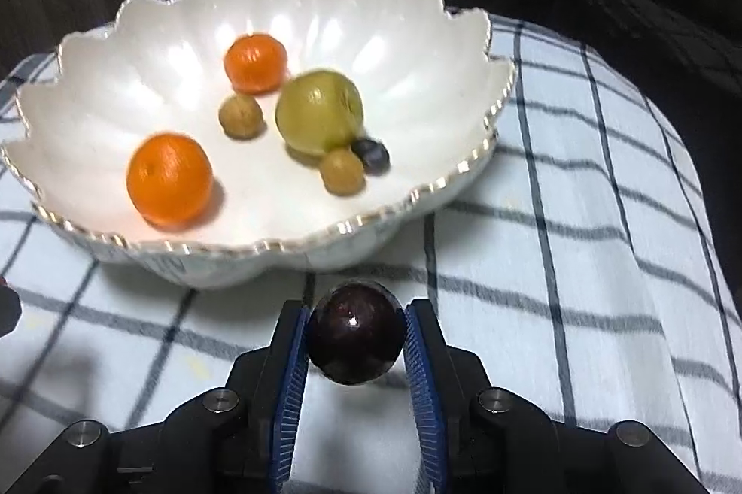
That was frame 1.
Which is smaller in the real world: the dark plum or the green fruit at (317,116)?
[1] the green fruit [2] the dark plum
2
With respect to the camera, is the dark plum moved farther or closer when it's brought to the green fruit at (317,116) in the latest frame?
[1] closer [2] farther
2
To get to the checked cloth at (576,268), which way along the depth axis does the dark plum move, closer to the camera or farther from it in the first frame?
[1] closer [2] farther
2
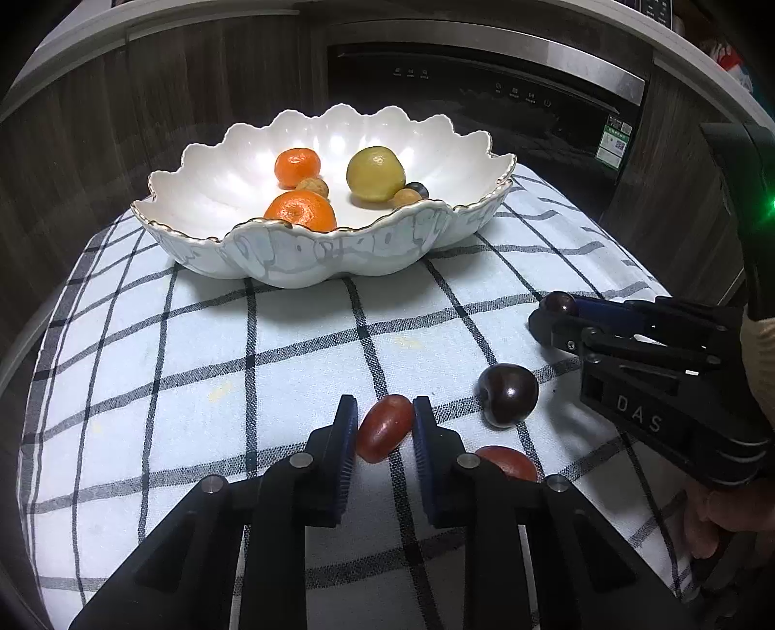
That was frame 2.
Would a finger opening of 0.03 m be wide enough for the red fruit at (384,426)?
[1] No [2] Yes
2
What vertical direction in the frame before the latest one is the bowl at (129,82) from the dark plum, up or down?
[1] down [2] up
2
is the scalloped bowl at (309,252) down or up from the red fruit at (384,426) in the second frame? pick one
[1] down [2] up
2
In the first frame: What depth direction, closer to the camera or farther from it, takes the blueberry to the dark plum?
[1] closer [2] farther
1
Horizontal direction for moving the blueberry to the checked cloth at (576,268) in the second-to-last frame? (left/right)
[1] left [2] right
2
